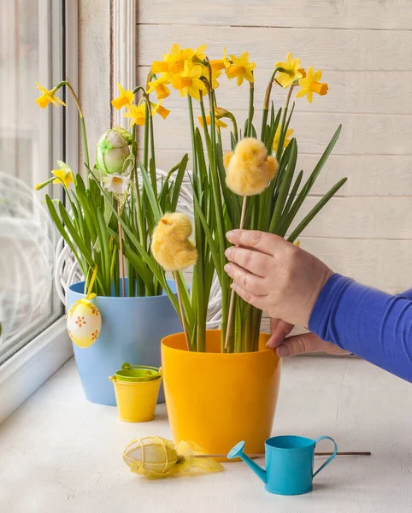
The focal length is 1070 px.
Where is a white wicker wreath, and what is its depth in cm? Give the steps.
Position in the image: (75, 274)
Edge pixels: (56, 263), (215, 277)
Size in pixels = √((215 - 56)² + (277 - 263)²) = 160 px
Real size ≈ 24.4 cm
Depth = focal length × real size / size in pixels = 1070 × 24.4 / 160 = 163.2 cm
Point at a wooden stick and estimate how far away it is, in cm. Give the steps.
Position in the image: (261, 454)
Edge pixels: (195, 456), (371, 454)
Size in pixels = √((371 - 195)² + (456 - 454)²) = 176 px
Real size ≈ 19.9 cm
Depth = focal length × real size / size in pixels = 1070 × 19.9 / 176 = 121.0 cm
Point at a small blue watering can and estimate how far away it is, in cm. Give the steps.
Position in the image: (286, 463)
Edge pixels: (229, 458), (331, 461)
Size in pixels = √((331 - 229)² + (461 - 458)²) = 102 px
Real size ≈ 10.8 cm
Depth = focal length × real size / size in pixels = 1070 × 10.8 / 102 = 113.3 cm
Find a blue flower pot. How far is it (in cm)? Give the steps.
Position in the image: (123, 339)
Edge pixels: (83, 389), (169, 280)
Size in pixels = √((169 - 83)² + (389 - 280)²) = 139 px
Real size ≈ 18.3 cm
Depth = focal length × real size / size in pixels = 1070 × 18.3 / 139 = 140.9 cm
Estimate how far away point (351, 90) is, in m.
1.72
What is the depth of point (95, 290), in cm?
145.2
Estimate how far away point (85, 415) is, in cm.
138.1
